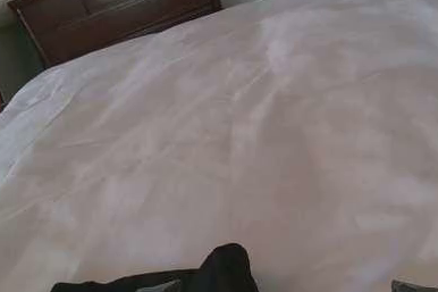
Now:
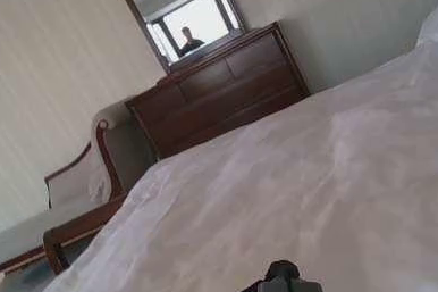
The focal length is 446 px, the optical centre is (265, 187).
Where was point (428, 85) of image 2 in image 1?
out of view
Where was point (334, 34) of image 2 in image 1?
out of view
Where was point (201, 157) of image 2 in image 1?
[103, 60]
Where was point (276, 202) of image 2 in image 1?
[199, 99]
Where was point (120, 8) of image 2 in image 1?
out of view
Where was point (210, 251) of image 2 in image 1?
[117, 151]
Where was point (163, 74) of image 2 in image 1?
out of view
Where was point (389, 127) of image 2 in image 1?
[334, 25]
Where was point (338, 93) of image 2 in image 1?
[265, 3]
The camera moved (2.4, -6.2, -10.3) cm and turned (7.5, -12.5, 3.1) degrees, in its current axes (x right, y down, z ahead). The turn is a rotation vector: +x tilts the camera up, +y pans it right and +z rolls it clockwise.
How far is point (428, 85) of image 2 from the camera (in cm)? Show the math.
Match in image 1: out of view, so can't triangulate
Depth ≈ 88.2 cm
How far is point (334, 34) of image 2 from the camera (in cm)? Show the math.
Match in image 1: out of view, so can't triangulate
Depth ≈ 324.8 cm
